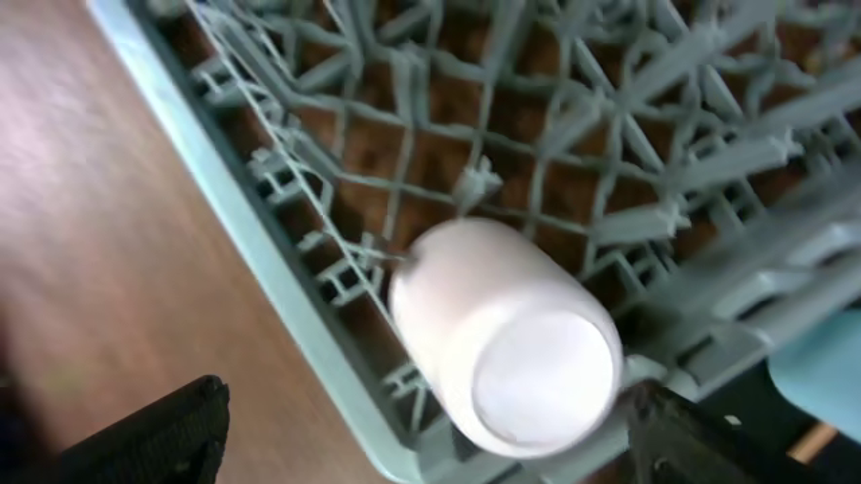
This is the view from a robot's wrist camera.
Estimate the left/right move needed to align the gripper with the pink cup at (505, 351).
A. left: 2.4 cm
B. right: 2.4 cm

B

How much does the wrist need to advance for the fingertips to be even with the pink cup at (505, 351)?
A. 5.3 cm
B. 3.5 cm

B

